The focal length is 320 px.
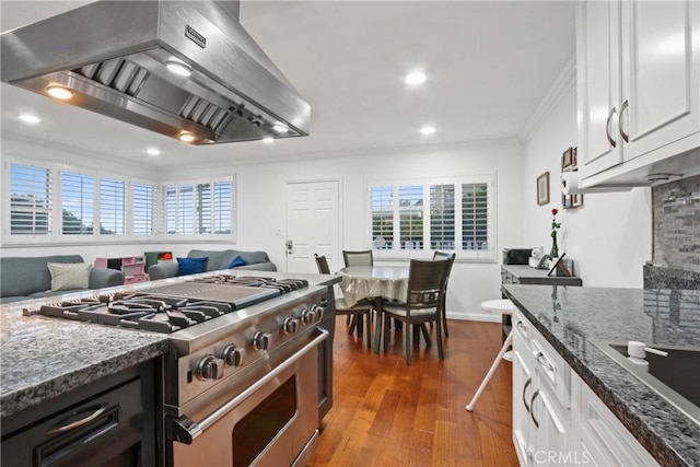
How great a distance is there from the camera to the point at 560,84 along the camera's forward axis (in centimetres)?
267

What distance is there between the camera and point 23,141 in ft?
13.7

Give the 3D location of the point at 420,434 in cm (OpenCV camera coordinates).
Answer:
(42, 118, 191)

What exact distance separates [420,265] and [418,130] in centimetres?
197

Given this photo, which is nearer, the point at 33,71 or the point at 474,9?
the point at 33,71

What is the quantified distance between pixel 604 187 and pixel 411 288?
5.52 ft

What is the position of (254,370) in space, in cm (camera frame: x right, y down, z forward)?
(-33, 47, 111)

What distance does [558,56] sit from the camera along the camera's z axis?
2.34 metres

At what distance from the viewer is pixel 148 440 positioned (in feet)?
2.63

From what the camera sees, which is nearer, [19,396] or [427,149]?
[19,396]

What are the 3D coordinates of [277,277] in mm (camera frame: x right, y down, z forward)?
(-427, 257, 1906)

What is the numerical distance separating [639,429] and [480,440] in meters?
1.63

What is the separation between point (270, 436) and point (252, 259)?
13.7ft

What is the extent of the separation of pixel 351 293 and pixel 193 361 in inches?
95.9

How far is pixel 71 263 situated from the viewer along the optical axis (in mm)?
4289

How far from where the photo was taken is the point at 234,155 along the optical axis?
5.35 metres

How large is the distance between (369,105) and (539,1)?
66.5 inches

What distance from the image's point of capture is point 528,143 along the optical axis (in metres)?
4.04

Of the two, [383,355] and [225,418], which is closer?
[225,418]

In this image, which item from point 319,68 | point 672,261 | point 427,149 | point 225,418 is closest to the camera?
point 225,418

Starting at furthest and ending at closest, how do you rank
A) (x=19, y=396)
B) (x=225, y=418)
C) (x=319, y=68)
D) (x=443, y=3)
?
1. (x=319, y=68)
2. (x=443, y=3)
3. (x=225, y=418)
4. (x=19, y=396)

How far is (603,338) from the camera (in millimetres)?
878

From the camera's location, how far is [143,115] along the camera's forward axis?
4.48ft
